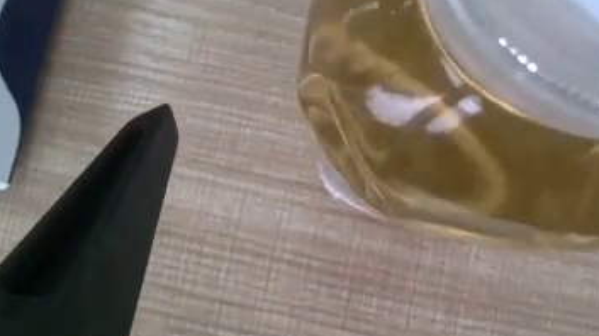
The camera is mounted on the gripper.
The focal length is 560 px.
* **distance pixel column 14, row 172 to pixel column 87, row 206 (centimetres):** 15.1
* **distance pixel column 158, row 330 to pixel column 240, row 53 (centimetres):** 11.1
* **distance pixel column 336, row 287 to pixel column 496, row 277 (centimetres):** 6.1
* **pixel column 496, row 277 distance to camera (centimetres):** 21.0
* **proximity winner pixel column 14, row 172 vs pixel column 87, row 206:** pixel column 87, row 206
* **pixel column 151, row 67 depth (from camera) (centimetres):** 22.6
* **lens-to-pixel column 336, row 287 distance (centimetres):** 21.4
